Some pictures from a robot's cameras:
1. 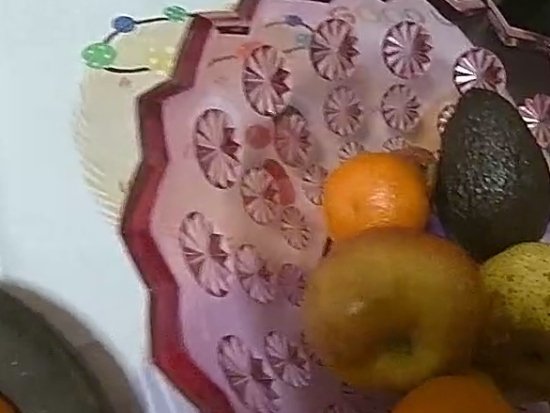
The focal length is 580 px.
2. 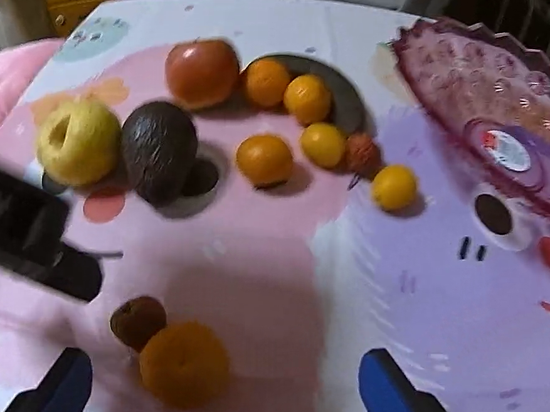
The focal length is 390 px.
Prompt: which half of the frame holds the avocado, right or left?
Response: Left.

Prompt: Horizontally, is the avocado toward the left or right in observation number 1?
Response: Right.

